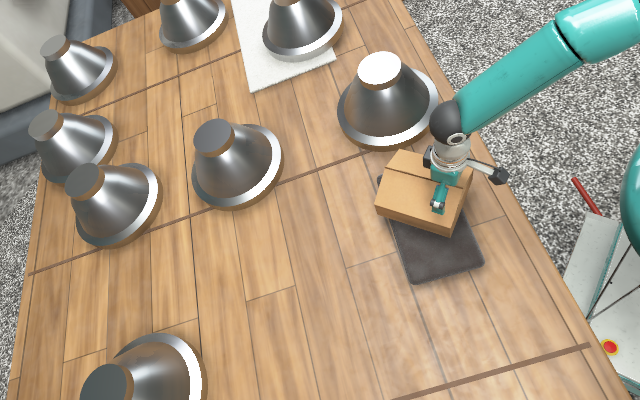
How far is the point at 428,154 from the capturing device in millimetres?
779

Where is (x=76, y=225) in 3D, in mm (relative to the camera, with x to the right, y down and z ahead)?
(-734, 77, 1245)

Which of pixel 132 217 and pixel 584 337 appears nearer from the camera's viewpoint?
pixel 584 337

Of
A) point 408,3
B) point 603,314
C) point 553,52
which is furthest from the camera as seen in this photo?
point 408,3

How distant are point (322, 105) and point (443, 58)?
1.26 m

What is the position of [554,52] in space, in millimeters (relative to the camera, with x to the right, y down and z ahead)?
(299, -188, 526)

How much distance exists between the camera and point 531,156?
71.97 inches

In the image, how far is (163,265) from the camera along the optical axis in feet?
3.71

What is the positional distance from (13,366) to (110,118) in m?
0.83

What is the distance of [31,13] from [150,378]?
268.4 centimetres

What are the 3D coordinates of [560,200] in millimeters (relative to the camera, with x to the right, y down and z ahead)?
(993, 2, 1706)

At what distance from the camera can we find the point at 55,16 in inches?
109.69

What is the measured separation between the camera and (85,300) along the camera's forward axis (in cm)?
114.7

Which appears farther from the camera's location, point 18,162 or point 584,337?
point 18,162

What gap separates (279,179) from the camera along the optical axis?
45.76 inches

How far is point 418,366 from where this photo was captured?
2.790 ft

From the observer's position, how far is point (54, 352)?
109.7cm

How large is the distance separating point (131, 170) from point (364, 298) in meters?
0.79

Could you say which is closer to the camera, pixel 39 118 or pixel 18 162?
pixel 39 118

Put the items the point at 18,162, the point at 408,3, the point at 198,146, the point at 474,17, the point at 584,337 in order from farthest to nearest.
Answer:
the point at 18,162 > the point at 408,3 > the point at 474,17 > the point at 198,146 > the point at 584,337

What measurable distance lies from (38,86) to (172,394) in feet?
7.92

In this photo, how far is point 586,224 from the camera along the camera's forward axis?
1488 mm

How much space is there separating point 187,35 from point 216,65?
171 millimetres
